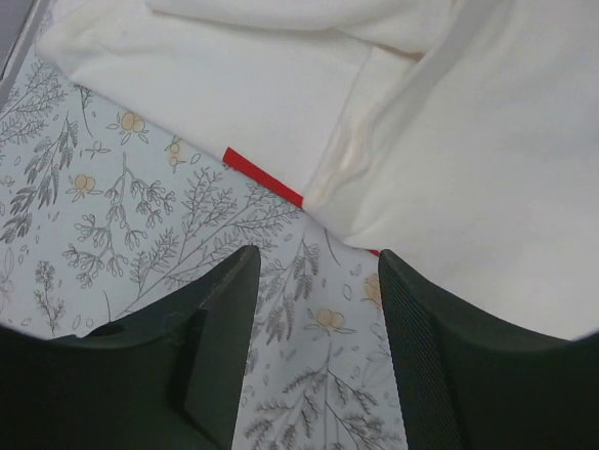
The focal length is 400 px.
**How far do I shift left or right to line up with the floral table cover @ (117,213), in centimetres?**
Roughly 14.3 centimetres left.

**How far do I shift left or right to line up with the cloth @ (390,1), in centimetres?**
Roughly 4.4 centimetres right.

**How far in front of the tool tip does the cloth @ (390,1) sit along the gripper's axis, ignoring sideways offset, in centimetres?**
17.3 centimetres.

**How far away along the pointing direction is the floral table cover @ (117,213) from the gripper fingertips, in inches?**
I'd say 3.7 inches.

